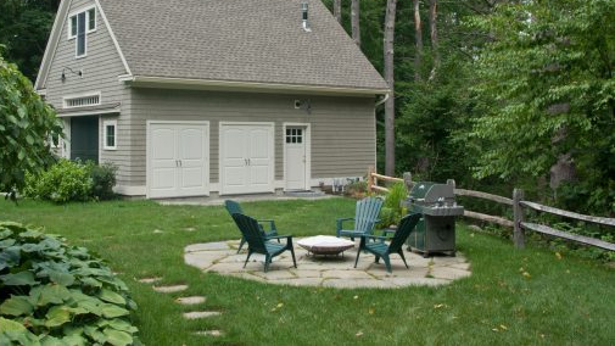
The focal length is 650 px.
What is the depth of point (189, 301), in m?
6.71
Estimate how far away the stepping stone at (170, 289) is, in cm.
717.0
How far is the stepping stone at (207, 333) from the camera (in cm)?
566.4
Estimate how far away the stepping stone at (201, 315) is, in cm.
619.5
